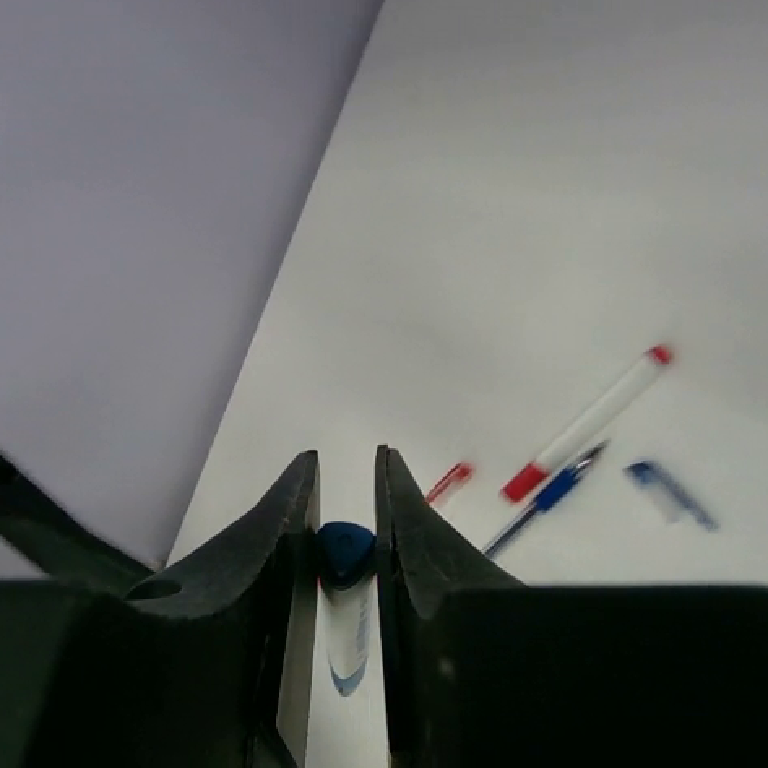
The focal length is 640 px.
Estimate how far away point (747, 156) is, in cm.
32.0
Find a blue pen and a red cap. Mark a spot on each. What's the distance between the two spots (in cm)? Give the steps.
Blue pen: at (567, 479), depth: about 34.6 cm
Red cap: at (530, 476), depth: about 36.5 cm
Difference across the image: about 1.6 cm
Depth difference = 36.5 - 34.6 = 1.9 cm
Total distance = sqrt(difference across the image^2 + depth difference^2) = sqrt(1.6^2 + 1.9^2) = 2.5 cm
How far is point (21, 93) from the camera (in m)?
0.551
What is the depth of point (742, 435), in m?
0.288
